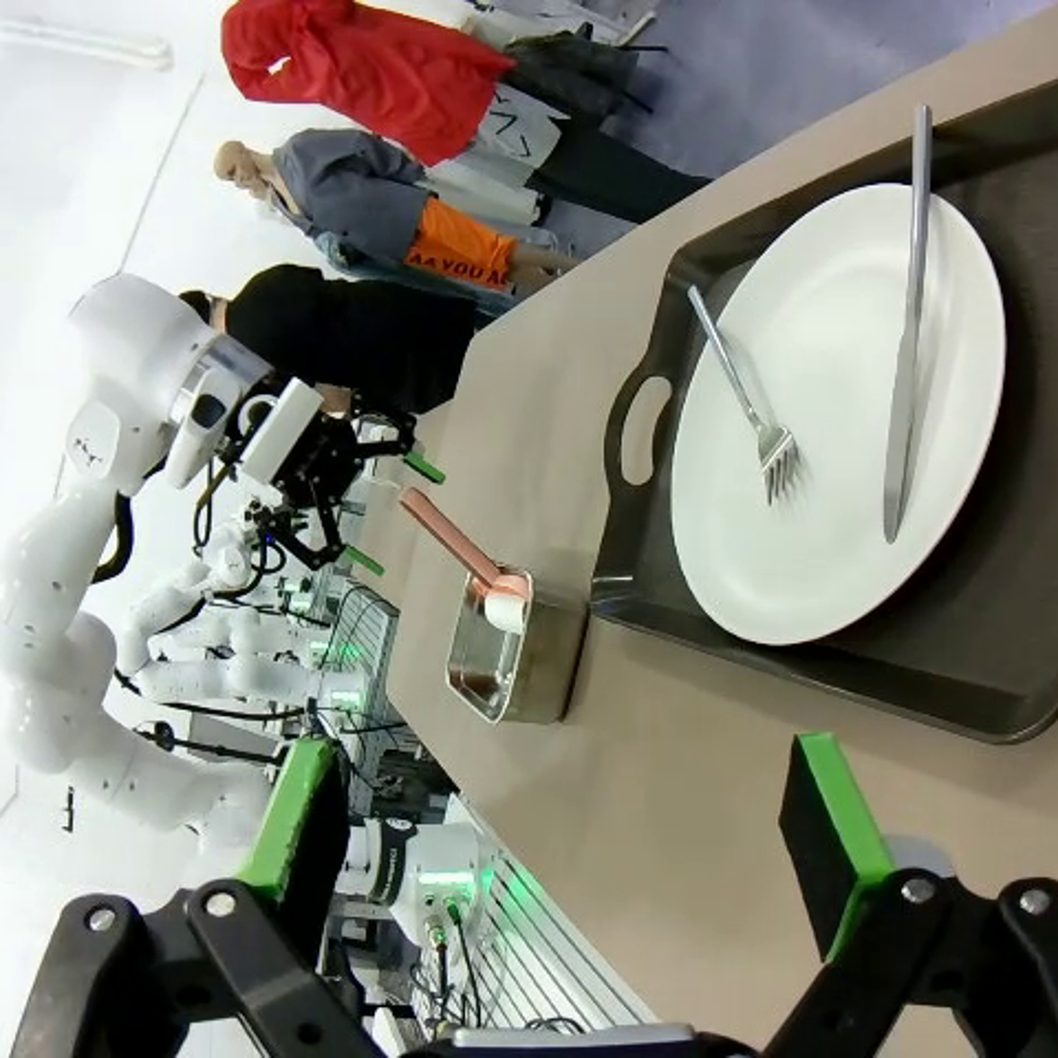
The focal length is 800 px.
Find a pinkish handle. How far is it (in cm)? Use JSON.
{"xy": [459, 545], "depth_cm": 67.3}
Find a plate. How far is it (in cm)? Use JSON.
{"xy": [787, 571], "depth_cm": 41.5}
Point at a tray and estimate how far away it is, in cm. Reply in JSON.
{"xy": [979, 644], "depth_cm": 30.5}
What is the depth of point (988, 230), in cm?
33.8
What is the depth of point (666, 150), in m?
2.761
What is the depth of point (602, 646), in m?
0.608
